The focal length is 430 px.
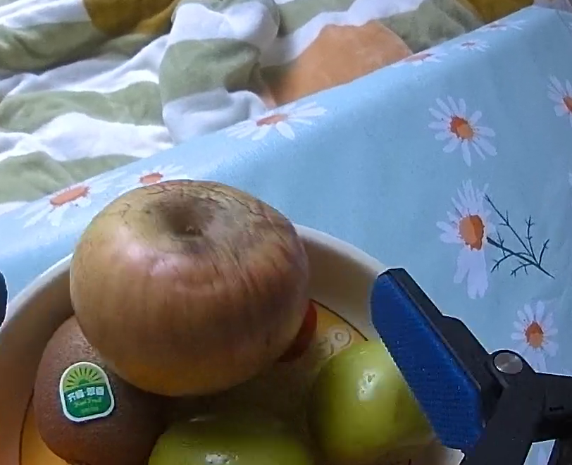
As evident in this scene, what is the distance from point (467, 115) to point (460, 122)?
11 millimetres

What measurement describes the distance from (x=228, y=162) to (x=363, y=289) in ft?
0.333

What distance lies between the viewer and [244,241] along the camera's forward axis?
4.59 inches

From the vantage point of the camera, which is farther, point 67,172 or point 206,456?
point 67,172

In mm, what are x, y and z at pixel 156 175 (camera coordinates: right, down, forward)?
(-69, -30, 224)

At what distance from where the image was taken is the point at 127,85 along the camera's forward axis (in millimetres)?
458

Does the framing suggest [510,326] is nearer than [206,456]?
No

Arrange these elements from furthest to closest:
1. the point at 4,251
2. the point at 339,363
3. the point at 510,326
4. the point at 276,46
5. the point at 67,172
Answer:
the point at 276,46 → the point at 67,172 → the point at 510,326 → the point at 4,251 → the point at 339,363

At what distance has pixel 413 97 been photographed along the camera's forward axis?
274 mm

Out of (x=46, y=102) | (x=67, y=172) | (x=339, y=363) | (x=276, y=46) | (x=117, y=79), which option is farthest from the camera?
(x=276, y=46)

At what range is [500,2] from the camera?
540 millimetres

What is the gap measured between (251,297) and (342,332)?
0.299ft

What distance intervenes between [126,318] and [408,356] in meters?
0.070

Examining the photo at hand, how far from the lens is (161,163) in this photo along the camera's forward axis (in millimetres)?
234

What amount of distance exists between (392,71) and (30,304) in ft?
0.919

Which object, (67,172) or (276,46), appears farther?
(276,46)

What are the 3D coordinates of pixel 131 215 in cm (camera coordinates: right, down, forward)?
(-4.3, -0.4, 11.5)

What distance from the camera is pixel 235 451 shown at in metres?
0.121

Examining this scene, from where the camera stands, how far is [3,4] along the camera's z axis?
44.6 centimetres

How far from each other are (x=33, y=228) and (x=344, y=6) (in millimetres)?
553

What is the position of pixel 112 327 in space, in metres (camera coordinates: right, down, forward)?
(-0.044, 0.027, 0.107)

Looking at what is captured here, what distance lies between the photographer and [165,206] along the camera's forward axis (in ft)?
0.398

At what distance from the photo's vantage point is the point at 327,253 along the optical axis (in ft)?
0.582
